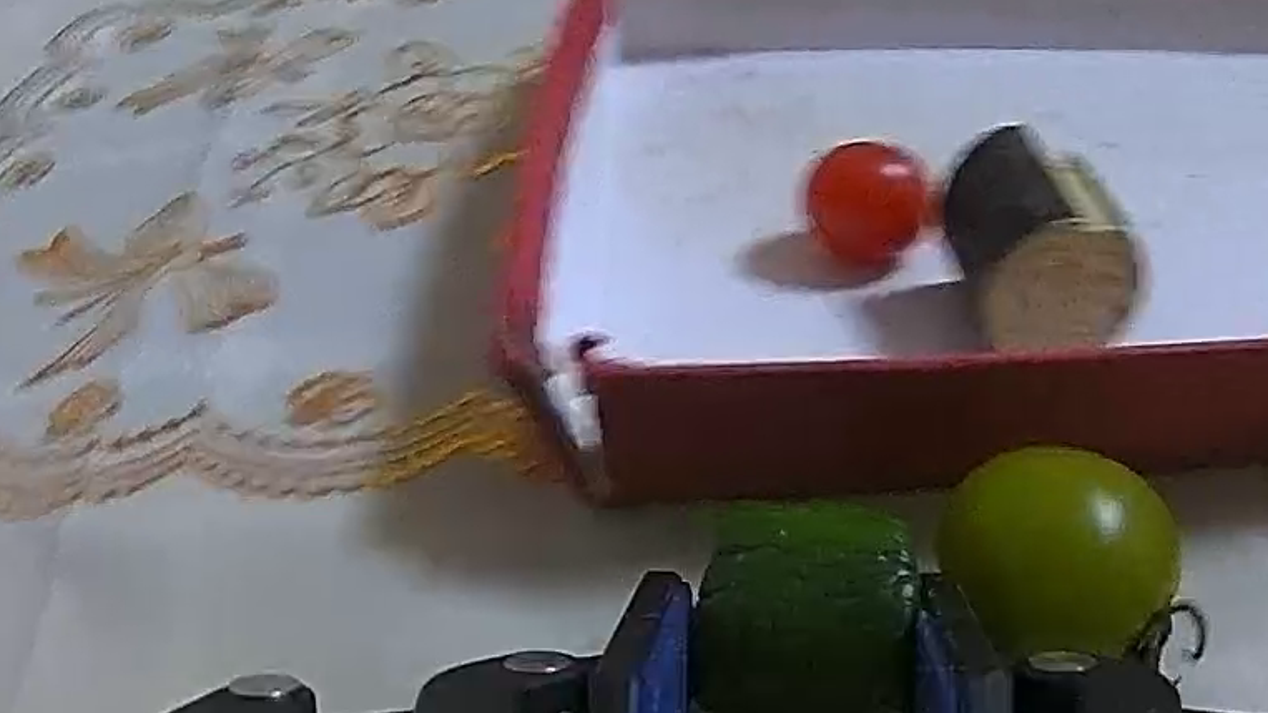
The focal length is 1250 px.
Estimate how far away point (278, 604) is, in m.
0.180
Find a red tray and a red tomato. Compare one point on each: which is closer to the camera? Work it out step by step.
Red tray: pixel (1227, 404), depth ≈ 19.9 cm
Red tomato: pixel (863, 201), depth ≈ 25.2 cm
Depths: 19.9 < 25.2
Answer: red tray
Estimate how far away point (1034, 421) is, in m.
0.196
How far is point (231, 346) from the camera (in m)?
0.236
